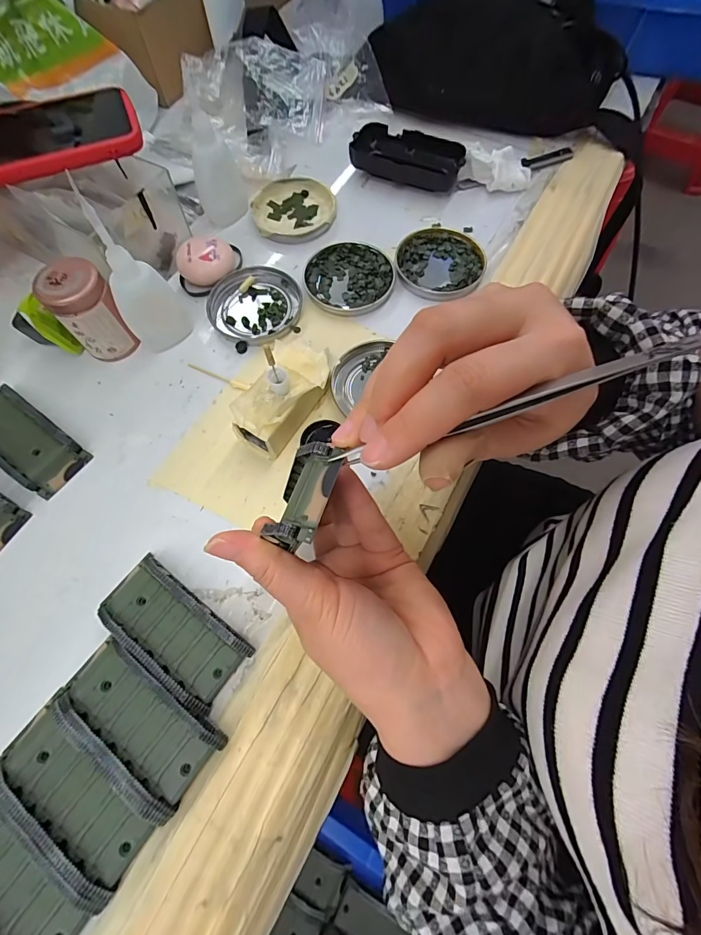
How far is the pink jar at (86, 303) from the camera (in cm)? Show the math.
Edges: (50, 264), (130, 355)
Physical span ~ 9.4 cm
Apparent span = sqrt((130 - 50)**2 + (355 - 264)**2) = 121 px
Focal length ~ 400 px
Depth = focal length * physical span / apparent span = 400 * 9.4 / 121 = 31.1 cm
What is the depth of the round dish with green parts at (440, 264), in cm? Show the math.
Edges: (395, 262), (486, 262)
Physical span ~ 8.2 cm
Apparent span = 486 - 395 = 91 px
Depth = focal length * physical span / apparent span = 400 * 8.2 / 91 = 36.0 cm
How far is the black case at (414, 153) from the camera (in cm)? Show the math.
Edges: (349, 143), (460, 170)
Physical span ~ 11.4 cm
Apparent span = sqrt((460 - 349)**2 + (170 - 143)**2) = 114 px
Depth = focal length * physical span / apparent span = 400 * 11.4 / 114 = 40.0 cm
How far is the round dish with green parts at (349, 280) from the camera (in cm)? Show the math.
Edges: (303, 279), (395, 279)
Physical span ~ 8.2 cm
Apparent span = 395 - 303 = 92 px
Depth = focal length * physical span / apparent span = 400 * 8.2 / 92 = 35.7 cm
